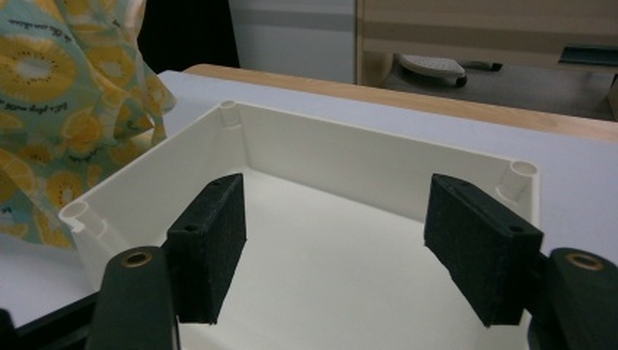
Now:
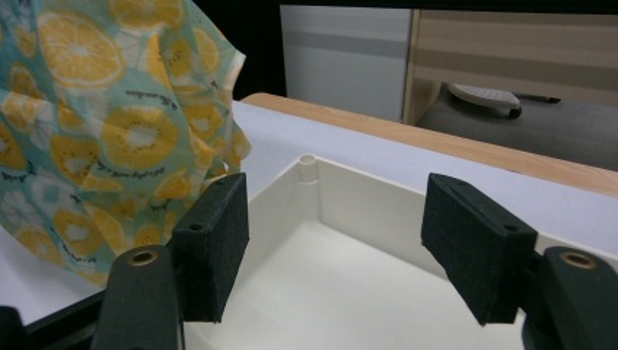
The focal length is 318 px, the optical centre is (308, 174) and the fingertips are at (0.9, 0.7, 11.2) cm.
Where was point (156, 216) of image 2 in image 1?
[76, 166]
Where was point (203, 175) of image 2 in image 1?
[114, 115]
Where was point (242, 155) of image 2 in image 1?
[164, 104]
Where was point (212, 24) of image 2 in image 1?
out of view
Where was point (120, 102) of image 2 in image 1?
[3, 31]
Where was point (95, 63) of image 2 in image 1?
out of view
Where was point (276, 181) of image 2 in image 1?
[194, 125]
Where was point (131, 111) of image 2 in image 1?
[18, 40]
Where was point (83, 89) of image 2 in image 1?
out of view
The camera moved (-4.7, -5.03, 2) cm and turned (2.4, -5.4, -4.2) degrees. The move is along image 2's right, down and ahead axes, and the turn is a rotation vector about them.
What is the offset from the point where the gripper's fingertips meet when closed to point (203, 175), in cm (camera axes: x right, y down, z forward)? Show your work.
Same point in image 1: (114, 115)
Lens distortion: small
Corrected for the turn = (114, 115) rotated by (-2.4, 5.4, 4.2) degrees = (158, 119)
Parallax in y = 119 - 175 = -56 px
Pixels from centre = 119 - 174 = -55 px
Depth = (focal length × move down - pixels from centre × move ahead) / parallax = (318 × (-5.03) - (-55) × 2) / (-56) = (-1599.54 - (-110)) / (-56) = -1489.54 / (-56) = 26.6 cm
Right of the camera = (x - centre x) × depth / focal length = (203 - 308) × 26.6 / 318 = -8.8 cm
Down from the camera = (y - centre y) × depth / focal length = (175 - 174) × 26.6 / 318 = 0.1 cm
From the fingertips = (right, down, depth) - fingertips = (-8.8, 0.1, 26.6) - (0.9, 0.7, 11.2) = (-9.7, -0.6, 15.4) cm
Would closing now pinch that exact spot? no
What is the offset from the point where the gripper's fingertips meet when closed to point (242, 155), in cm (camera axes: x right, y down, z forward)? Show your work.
Same point in image 1: (164, 104)
Lens distortion: small
Corrected for the turn = (164, 104) rotated by (-2.4, 5.4, 4.2) degrees = (204, 111)
Parallax in y = 111 - 155 = -44 px
Pixels from centre = 111 - 174 = -63 px
Depth = (focal length × move down - pixels from centre × move ahead) / parallax = (318 × (-5.03) - (-63) × 2) / (-44) = (-1599.54 - (-126)) / (-44) = -1473.54 / (-44) = 33.5 cm
Right of the camera = (x - centre x) × depth / focal length = (242 - 308) × 33.5 / 318 = -7.0 cm
Down from the camera = (y - centre y) × depth / focal length = (155 - 174) × 33.5 / 318 = -2.0 cm
From the fingertips = (right, down, depth) - fingertips = (-7.0, -2.0, 33.5) - (0.9, 0.7, 11.2) = (-7.9, -2.7, 22.3) cm
Would closing now pinch that exact spot? no
